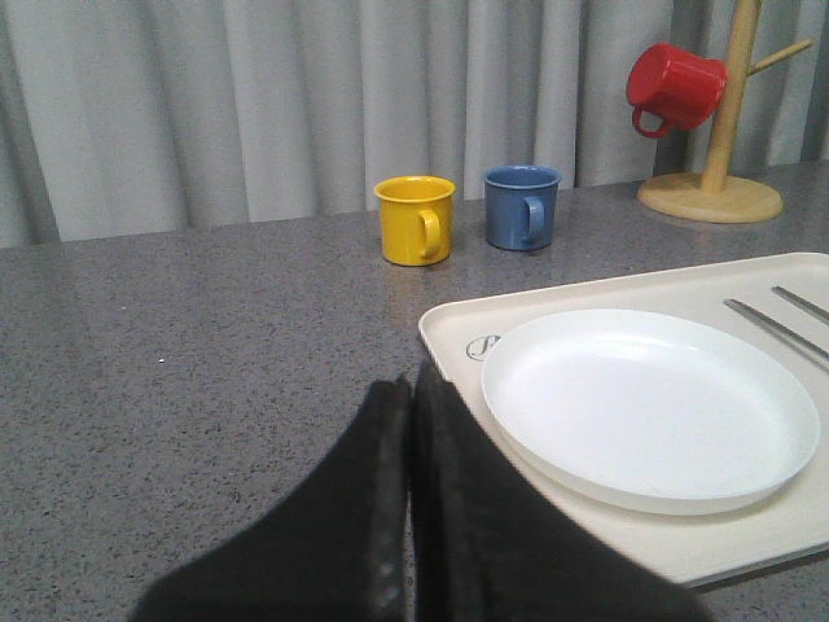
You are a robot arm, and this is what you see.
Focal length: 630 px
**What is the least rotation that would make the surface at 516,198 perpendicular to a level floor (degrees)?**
Around 5°

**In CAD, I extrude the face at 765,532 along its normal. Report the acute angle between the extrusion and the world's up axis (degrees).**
Around 1°

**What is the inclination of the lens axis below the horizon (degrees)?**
Around 27°

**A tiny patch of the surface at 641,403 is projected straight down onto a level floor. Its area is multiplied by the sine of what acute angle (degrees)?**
Around 90°

